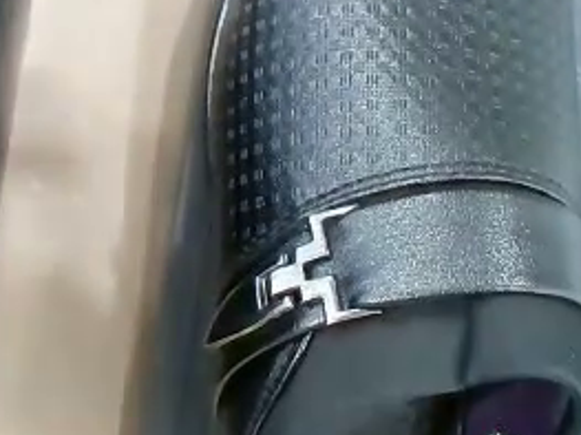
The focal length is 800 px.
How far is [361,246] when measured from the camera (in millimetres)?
153

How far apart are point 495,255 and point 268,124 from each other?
0.058 meters

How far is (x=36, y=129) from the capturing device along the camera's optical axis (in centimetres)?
30.1

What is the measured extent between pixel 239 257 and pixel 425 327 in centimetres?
4.5

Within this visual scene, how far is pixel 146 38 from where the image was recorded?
0.313m

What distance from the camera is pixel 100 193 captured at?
30.5 centimetres

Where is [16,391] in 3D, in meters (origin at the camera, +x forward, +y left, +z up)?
(0.292, 0.106, -0.068)

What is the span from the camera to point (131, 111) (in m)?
0.309

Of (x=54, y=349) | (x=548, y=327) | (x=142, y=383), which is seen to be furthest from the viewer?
(x=54, y=349)

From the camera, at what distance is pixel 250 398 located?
0.158 metres

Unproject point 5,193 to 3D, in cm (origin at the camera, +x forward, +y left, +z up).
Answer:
(29.7, 11.0, 1.0)

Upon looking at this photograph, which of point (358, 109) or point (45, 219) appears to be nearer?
point (358, 109)

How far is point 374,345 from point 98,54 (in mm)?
207

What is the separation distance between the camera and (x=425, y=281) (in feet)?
0.481

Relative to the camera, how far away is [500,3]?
173 millimetres

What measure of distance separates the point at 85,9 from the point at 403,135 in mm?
194

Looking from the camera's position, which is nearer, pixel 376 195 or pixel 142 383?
pixel 376 195
